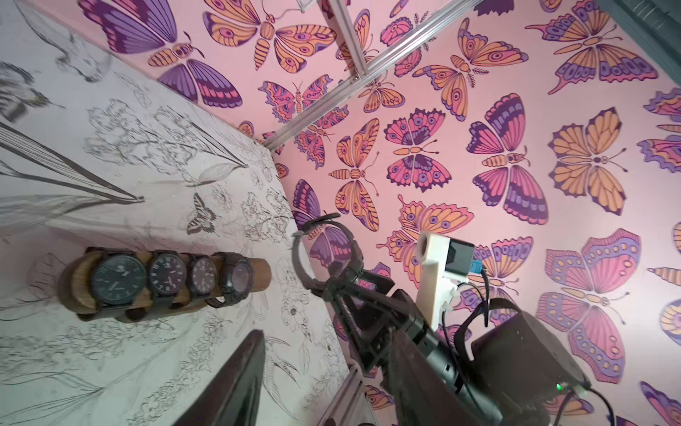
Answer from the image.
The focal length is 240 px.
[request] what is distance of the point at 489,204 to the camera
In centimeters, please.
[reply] 62.6
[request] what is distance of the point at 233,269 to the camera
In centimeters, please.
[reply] 31.6
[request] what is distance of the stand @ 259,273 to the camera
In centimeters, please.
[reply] 38.2
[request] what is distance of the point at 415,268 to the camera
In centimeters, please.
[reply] 66.6
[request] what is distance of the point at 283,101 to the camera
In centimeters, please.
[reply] 76.2
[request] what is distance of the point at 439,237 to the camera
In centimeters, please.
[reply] 24.2
